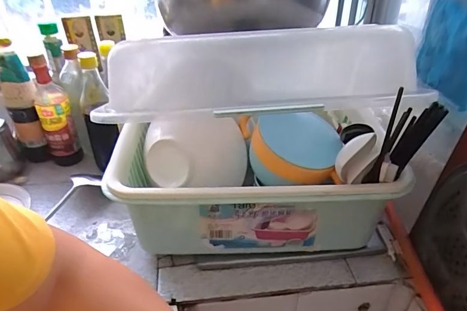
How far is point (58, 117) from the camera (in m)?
0.697
